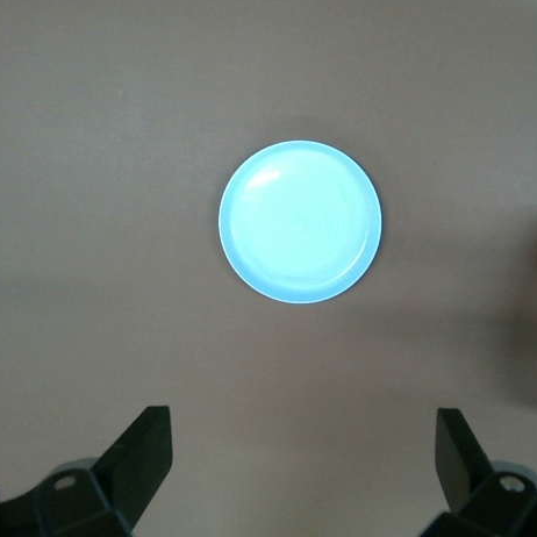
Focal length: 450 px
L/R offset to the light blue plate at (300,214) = left by 2.7 centimeters
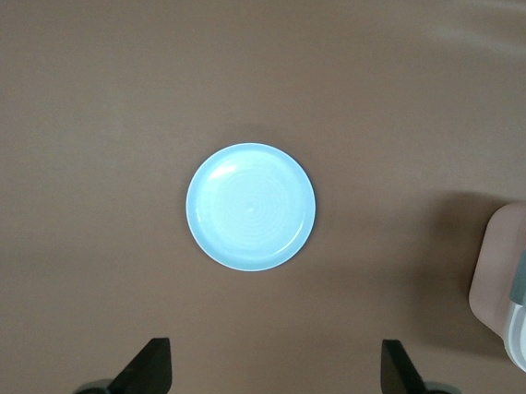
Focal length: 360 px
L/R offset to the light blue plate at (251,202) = left by 6.0 centimeters
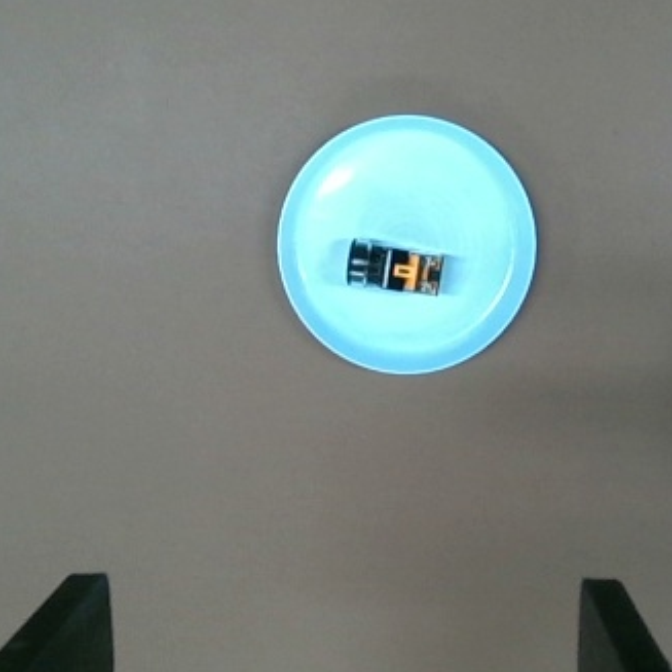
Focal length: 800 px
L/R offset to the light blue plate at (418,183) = right by 2.6 centimeters
